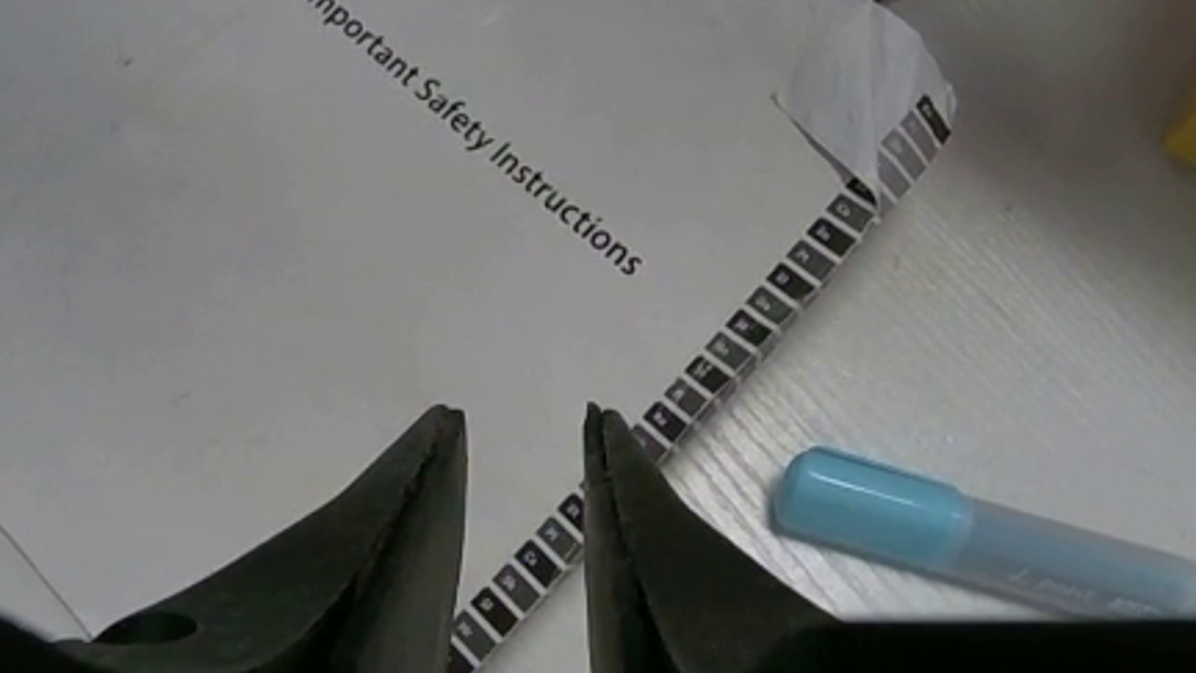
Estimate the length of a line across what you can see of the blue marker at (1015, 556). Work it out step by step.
Physical size ≈ 2.0 cm
Edge pixels: (1005, 594), (1027, 517)
Size in the image = sqrt((1027 - 1005)^2 + (594 - 517)^2) = 80 px
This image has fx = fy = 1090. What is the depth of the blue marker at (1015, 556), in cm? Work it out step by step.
Depth = focal length * physical size / size in the image = 1090 * 2.0 / 80 = 27.2 cm
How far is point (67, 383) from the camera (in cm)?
28.9
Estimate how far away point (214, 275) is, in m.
0.30
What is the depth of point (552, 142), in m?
0.30
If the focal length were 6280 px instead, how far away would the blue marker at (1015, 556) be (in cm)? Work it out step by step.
Depth = focal length * physical size / size in the image = 6280 * 2.0 / 80 = 157.0 cm
